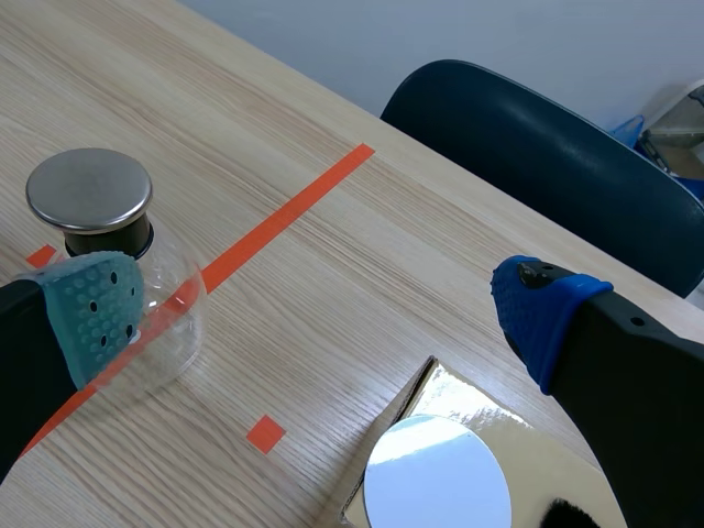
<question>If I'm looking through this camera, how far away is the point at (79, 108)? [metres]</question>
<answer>0.440</answer>
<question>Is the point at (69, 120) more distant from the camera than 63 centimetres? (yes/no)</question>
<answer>no</answer>
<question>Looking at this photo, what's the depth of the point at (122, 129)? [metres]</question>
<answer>0.436</answer>
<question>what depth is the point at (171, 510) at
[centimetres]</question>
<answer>25.5</answer>
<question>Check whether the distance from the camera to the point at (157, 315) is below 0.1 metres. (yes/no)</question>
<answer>no</answer>
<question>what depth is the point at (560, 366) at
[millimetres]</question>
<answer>92</answer>
